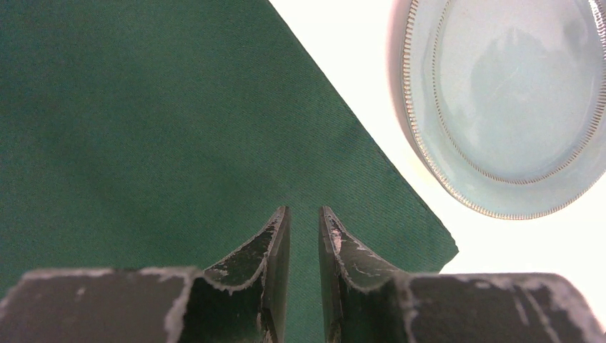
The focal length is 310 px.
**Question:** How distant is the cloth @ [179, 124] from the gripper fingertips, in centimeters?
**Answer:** 8

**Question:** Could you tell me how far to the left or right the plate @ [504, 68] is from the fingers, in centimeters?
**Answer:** right: 14

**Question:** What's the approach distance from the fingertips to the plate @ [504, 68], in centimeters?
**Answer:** 11

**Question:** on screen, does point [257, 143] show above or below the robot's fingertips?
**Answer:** above

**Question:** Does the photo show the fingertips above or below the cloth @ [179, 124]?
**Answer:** below

